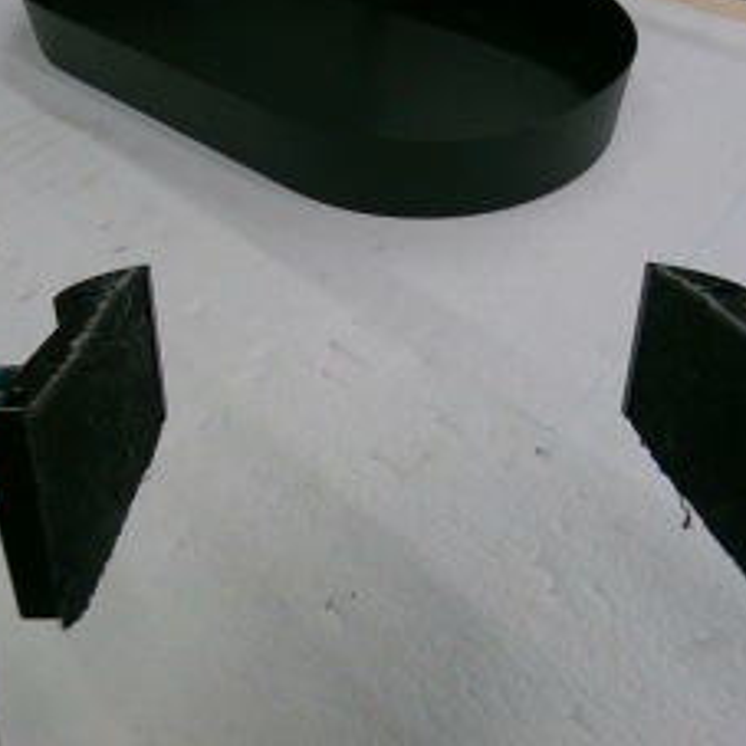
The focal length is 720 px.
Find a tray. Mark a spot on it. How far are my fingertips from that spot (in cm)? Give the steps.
Where the fingertips would meet: pixel (394, 392), depth: about 11.2 cm
Tray: pixel (349, 83), depth: about 30.0 cm
Forward = object depth - fingertip depth = 30.0 - 11.2 = 18.8 cm
Right of the fingertips: about -0.4 cm
Down from the fingertips: about -11.9 cm
Distance = sqrt(forward^2 + right^2 + down^2) = sqrt(18.8^2 + (-0.4)^2 + (-11.9)^2) = 22.3 cm
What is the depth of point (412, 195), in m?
0.232
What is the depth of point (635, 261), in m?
0.218
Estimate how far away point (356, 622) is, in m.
0.149
